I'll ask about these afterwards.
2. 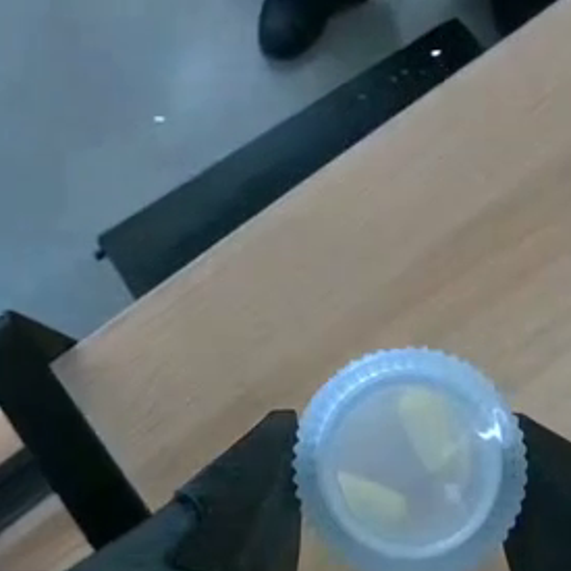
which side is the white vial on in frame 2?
right
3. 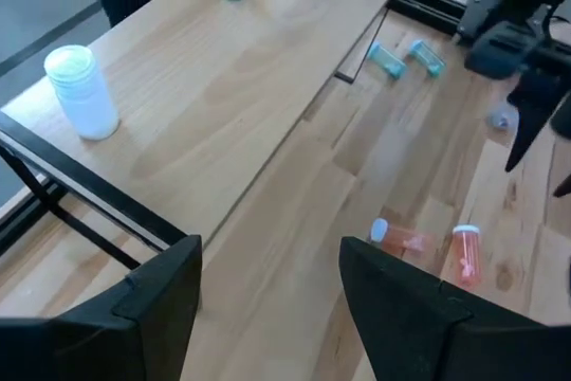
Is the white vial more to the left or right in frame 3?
left
